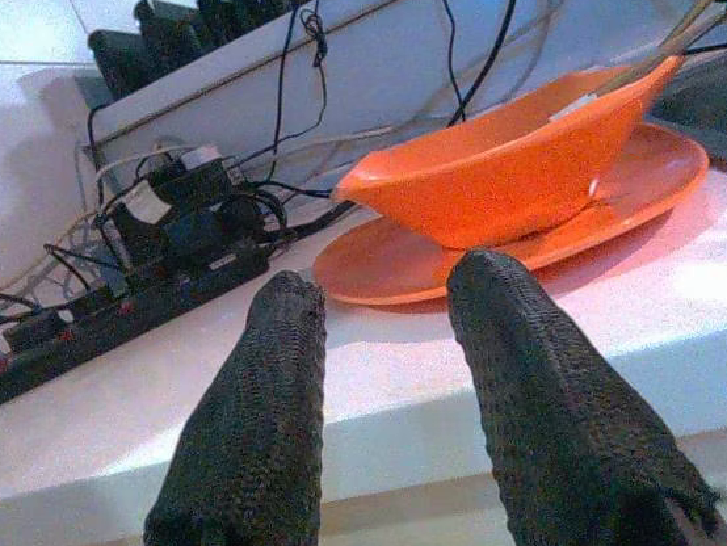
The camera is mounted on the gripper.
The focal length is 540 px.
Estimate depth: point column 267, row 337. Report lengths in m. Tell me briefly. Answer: The distance between the lens and point column 267, row 337 is 0.076 m.
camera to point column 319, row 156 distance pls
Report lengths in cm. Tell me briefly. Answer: The camera is separated from point column 319, row 156 by 69.3 cm.
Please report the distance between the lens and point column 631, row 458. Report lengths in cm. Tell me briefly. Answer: The camera sees point column 631, row 458 at a depth of 5.7 cm.
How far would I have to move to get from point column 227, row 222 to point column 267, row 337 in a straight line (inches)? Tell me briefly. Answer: Point column 267, row 337 lies at a distance from point column 227, row 222 of about 22.6 in.
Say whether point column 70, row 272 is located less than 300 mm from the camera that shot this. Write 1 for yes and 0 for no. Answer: 0
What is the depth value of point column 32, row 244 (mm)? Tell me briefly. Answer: In this image, the depth of point column 32, row 244 is roughly 647 mm.
